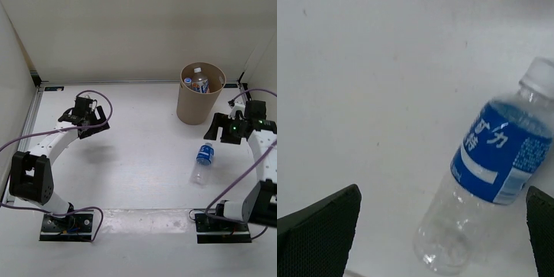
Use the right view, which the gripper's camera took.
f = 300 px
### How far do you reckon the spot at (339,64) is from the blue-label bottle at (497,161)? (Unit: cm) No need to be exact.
Around 23 centimeters.

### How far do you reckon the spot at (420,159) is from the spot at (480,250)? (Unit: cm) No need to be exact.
Around 12 centimeters.

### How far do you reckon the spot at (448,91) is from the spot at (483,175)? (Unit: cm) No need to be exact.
Around 11 centimeters.

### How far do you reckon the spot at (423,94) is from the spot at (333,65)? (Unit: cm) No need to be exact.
Around 12 centimeters.

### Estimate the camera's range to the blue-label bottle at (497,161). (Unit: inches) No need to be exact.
8 inches or so.

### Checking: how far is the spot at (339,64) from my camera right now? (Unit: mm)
Around 358 millimeters.

